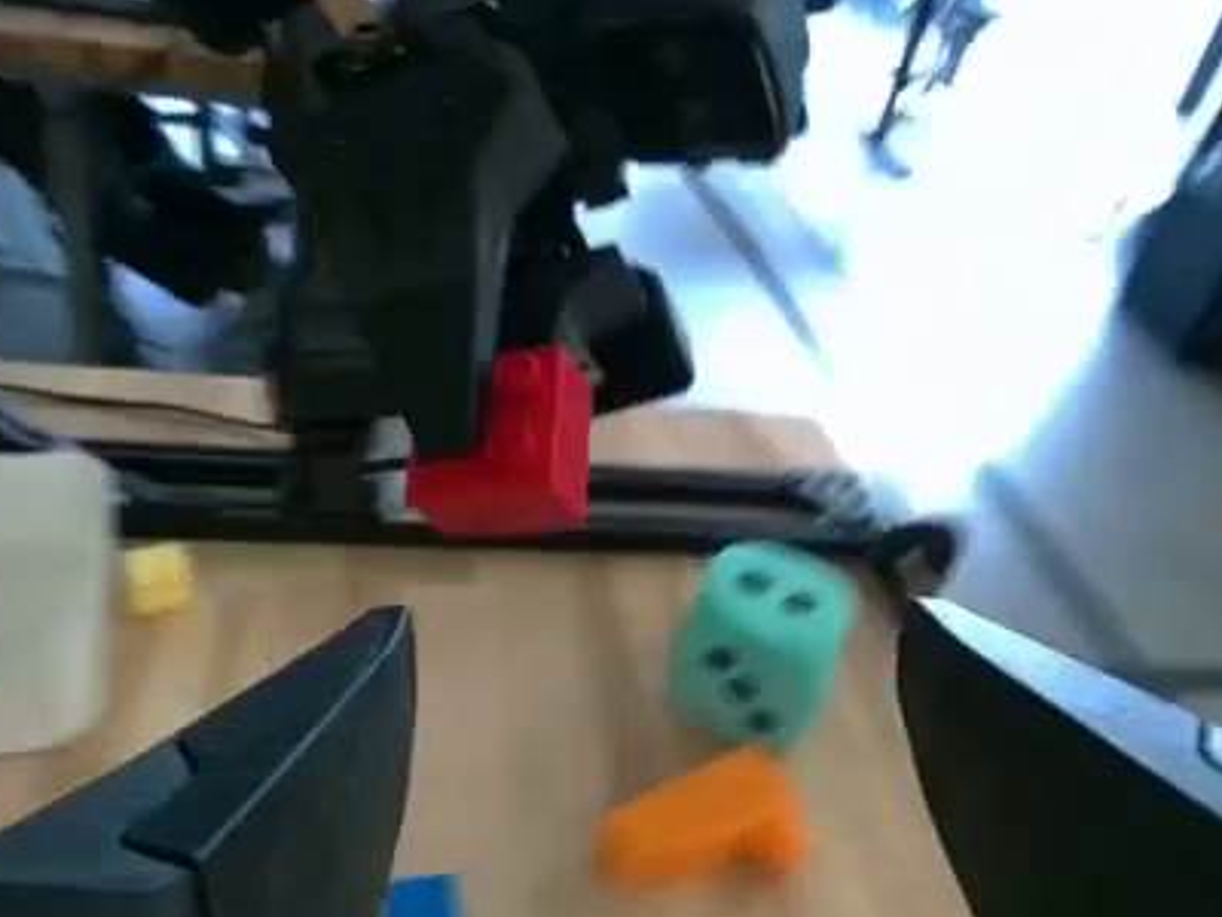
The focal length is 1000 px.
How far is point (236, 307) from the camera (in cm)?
200.4
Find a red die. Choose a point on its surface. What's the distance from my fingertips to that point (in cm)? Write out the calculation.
Where the fingertips would meet: at (682, 660), depth ≈ 10.9 cm
Red die: at (511, 490), depth ≈ 18.9 cm
Forward = object depth − fingertip depth = 18.9 − 10.9 = 8.0 cm
Right of the fingertips ≈ -2.5 cm
Down from the fingertips ≈ -1.9 cm
Straight-line distance = √(forward² + right² + down²) = √(8.0² + (-2.5)² + (-1.9)²) = 8.6 cm
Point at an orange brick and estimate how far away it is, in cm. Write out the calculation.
Location: (716, 817)
Edge pixels: (696, 770), (705, 874)
Span in the image = √((705 − 696)² + (874 − 770)²) = 104 px
Actual span ≈ 4.8 cm
Distance = focal length × actual span / span in the image = 1000 × 4.8 / 104 = 46.2 cm
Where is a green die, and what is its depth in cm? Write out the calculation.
Location: (768, 618)
Edge pixels: (722, 735), (801, 553)
Span in the image = √((801 − 722)² + (735 − 553)²) = 198 px
Actual span ≈ 11.0 cm
Distance = focal length × actual span / span in the image = 1000 × 11.0 / 198 = 55.6 cm
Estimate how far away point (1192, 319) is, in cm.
313.0
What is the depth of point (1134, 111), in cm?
392.7
